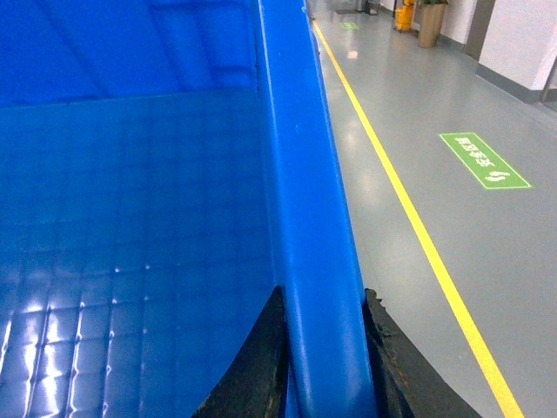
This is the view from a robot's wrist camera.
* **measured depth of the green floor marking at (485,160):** 2179 mm
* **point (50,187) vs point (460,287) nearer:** point (50,187)
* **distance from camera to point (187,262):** 239 mm
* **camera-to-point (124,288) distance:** 234 mm
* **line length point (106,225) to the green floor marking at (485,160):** 2395 mm
